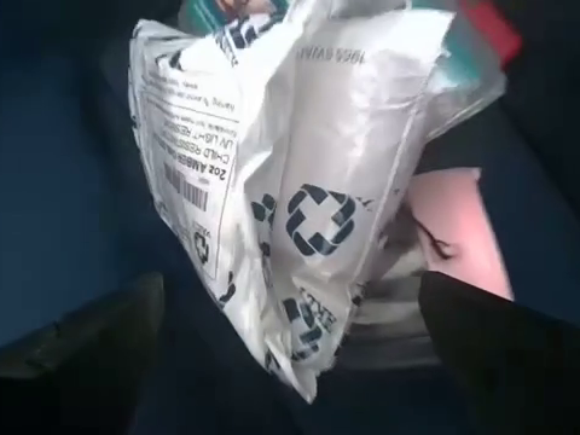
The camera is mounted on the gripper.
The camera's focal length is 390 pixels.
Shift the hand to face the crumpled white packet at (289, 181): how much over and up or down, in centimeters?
left 0.1, up 2.5

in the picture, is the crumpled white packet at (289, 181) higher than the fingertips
yes

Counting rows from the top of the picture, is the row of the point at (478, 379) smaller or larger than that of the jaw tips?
larger

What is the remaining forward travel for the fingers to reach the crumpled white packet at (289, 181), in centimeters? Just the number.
1.7

